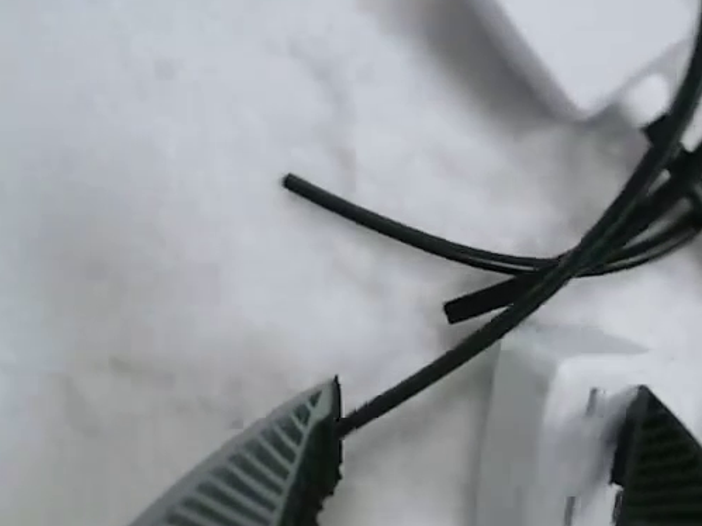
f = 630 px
Operator: What's the range from the camera to the white two-prong plug located at (547,495)? Report lengths in m. Answer in JSON.
Robot: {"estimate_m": 0.123}
Operator: Compute the norm of the vector from the white outlet socket located at (569,17) to the white two-prong plug located at (547,495). Report lengths in m. Answer in JSON.
Robot: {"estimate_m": 0.090}
Operator: How far does the point at (663,191) lie from the point of view of this shot? Report lengths in m. Answer in JSON.
Robot: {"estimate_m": 0.123}
Operator: Distance of the point at (227,251) from the lens? Report lengths in m. Answer in JSON.
Robot: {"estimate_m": 0.159}
Operator: Check: the white outlet socket located at (569,17) nearer than 0.077 m to camera? Answer in JSON.
Robot: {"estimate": false}
Operator: Give the depth of the point at (356,332) relative to the camera. Report lengths in m. Answer in JSON.
Robot: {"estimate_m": 0.152}
